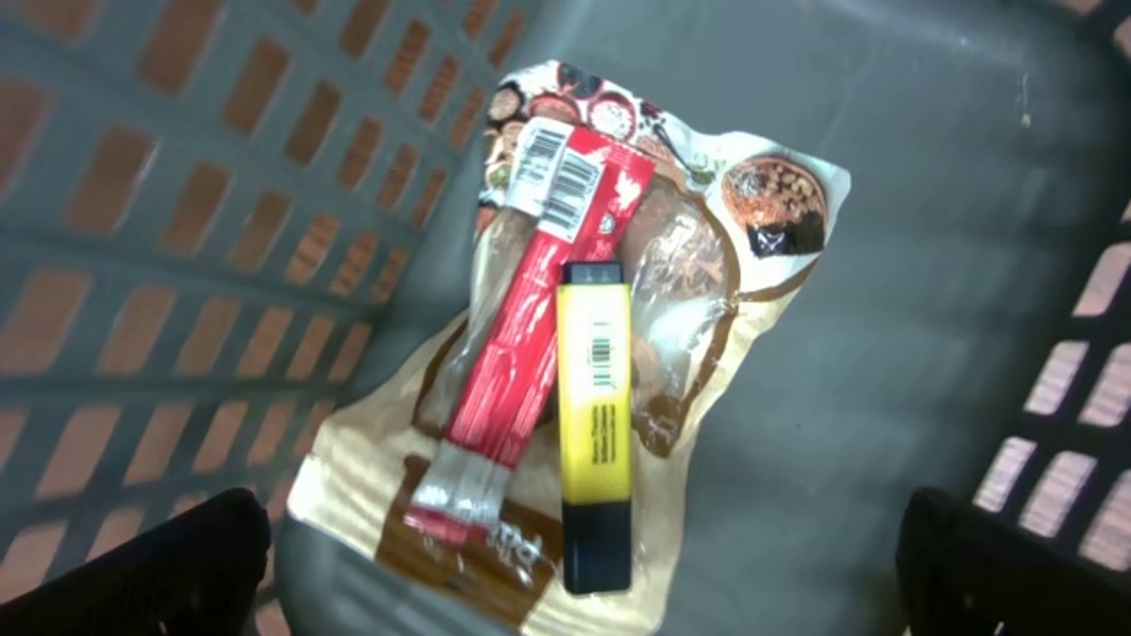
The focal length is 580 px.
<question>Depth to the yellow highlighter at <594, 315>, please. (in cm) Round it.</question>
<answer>The camera is 19 cm from the yellow highlighter at <594, 315>.</answer>
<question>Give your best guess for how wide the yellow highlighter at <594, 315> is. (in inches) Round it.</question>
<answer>1 in or so.</answer>
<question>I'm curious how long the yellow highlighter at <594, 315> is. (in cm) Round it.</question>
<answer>I'd guess 12 cm.</answer>
